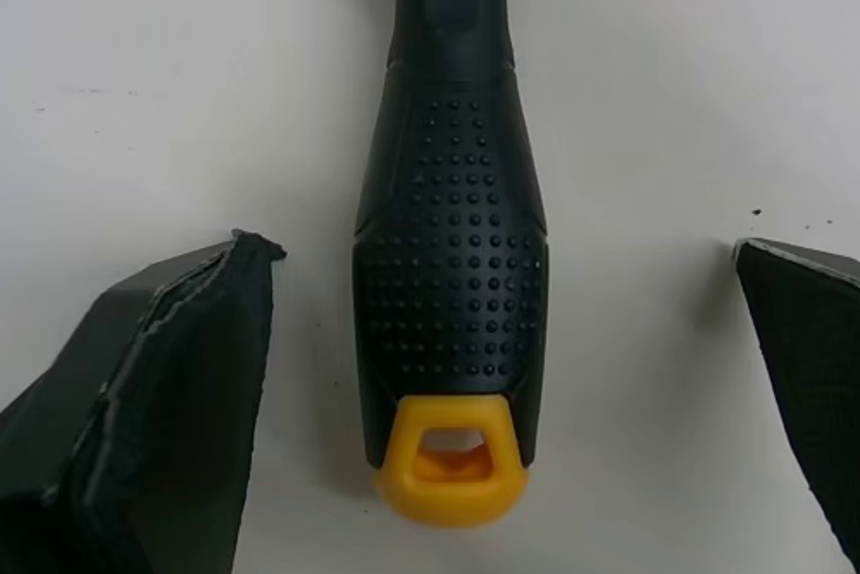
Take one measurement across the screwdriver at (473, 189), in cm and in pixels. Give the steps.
Physical size ≈ 2.2 cm
Opposite edges: (362, 189), (538, 189)
Apparent size = 538 − 362 = 176 px
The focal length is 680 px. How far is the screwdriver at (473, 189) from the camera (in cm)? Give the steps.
Depth = focal length × physical size / apparent size = 680 × 2.2 / 176 = 8.5 cm
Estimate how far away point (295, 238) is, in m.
0.10
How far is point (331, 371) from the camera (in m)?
0.10
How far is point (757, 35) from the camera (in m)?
0.11
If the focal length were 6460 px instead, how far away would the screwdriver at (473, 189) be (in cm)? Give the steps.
Depth = focal length × physical size / apparent size = 6460 × 2.2 / 176 = 80.8 cm
